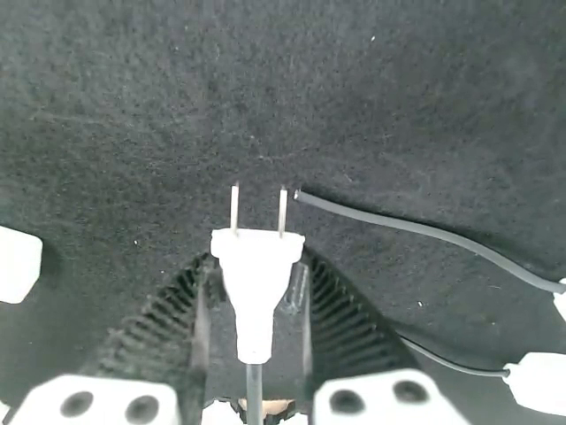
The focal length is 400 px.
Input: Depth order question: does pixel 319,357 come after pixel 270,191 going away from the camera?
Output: no
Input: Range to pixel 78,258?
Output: 20 cm
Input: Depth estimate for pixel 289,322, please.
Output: 22 cm
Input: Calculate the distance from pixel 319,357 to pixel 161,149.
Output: 11 cm
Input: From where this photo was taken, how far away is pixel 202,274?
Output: 12 cm
